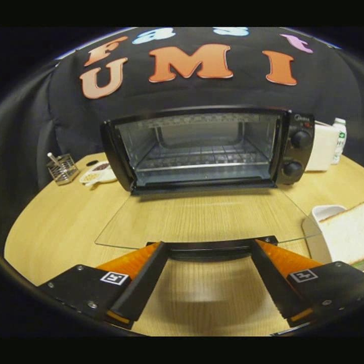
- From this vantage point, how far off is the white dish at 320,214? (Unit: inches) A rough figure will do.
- 7 in
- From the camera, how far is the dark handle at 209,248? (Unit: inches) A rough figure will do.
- 7 in
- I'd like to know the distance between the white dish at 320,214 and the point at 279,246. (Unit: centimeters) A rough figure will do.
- 9 cm
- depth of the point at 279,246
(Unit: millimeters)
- 185 mm
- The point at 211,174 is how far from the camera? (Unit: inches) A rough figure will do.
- 13 in
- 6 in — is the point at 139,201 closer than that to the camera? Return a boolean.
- False
